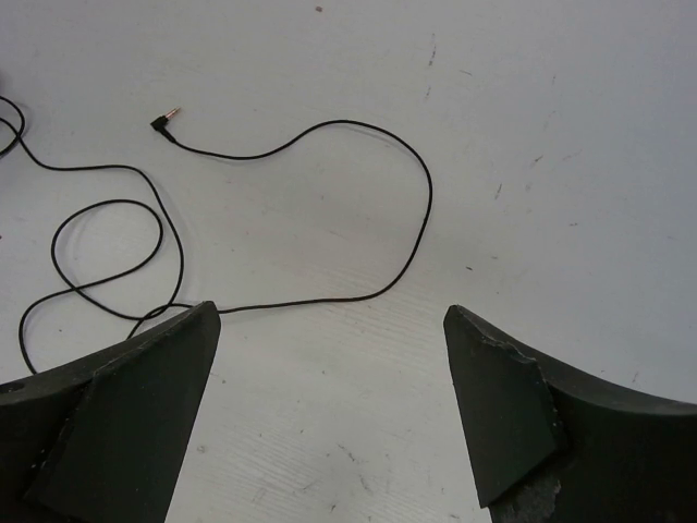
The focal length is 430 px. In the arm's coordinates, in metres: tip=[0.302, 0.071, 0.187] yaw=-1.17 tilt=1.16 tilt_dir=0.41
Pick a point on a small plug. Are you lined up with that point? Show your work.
Small plug: pixel (158, 124)
Where the gripper would land if lowered vertically: (342, 353)
Offset right in the picture ≈ -0.155 m
Offset up in the picture ≈ 0.184 m
Picture right, in the arm's axes = (cos(yaw), sin(yaw)) = (cos(-1.17), sin(-1.17)) = (0.390, -0.921)
Picture up, in the arm's axes = (-sin(yaw), cos(yaw)) = (0.921, 0.390)
Move = offset right × picture right + offset up × picture up = -0.155 × (0.390, -0.921) + 0.184 × (0.921, 0.390) = (0.109, 0.215) m
New position = tip + move = (0.302, 0.071) + (0.109, 0.215) = (0.411, 0.286) m
Distance to move = √(0.109² + 0.215²) = 0.241 m
Lined up (within 0.02 m)? 0.241 ≥ 0.02, so no
